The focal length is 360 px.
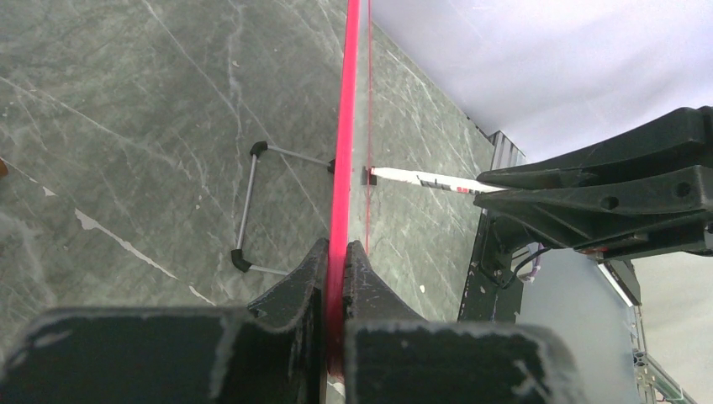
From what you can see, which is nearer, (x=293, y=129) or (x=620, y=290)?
(x=293, y=129)

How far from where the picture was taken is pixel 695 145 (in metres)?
0.19

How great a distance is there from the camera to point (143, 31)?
40.2 centimetres

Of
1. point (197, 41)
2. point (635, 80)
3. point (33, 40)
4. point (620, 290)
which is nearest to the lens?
point (33, 40)

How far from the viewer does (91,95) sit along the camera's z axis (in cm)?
34.3

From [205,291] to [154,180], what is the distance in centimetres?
11.8

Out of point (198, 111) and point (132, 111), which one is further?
point (198, 111)

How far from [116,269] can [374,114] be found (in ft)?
1.37

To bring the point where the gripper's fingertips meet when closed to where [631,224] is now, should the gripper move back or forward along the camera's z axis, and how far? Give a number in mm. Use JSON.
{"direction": "forward", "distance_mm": 67}

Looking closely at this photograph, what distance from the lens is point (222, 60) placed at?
0.45m

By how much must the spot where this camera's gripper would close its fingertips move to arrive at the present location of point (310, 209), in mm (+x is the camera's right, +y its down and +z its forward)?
(-48, -11, 292)

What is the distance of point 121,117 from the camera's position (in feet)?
1.15

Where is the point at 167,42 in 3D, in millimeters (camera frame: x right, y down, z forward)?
(-216, -186, 414)

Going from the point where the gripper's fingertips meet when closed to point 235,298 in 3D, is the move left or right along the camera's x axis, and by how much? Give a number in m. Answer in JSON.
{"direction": "left", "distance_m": 0.109}

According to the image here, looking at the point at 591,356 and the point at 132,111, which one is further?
the point at 591,356

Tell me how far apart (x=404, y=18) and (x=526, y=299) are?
23.07 inches

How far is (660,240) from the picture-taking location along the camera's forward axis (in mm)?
217

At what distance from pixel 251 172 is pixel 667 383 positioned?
98.4 centimetres

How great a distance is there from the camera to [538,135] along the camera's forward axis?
2.622ft

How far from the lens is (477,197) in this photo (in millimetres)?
259

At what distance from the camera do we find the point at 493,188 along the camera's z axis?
10.03 inches

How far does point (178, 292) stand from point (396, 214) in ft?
1.00

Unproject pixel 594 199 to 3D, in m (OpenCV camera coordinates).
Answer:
(0.143, -0.003, 0.215)

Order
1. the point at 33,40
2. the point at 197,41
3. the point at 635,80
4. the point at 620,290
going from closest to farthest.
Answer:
1. the point at 33,40
2. the point at 197,41
3. the point at 635,80
4. the point at 620,290

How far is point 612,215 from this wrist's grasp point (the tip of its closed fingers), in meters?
0.18

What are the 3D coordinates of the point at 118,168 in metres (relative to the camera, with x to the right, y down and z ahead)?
(-0.219, -0.033, 0.332)

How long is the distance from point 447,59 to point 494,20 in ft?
0.38
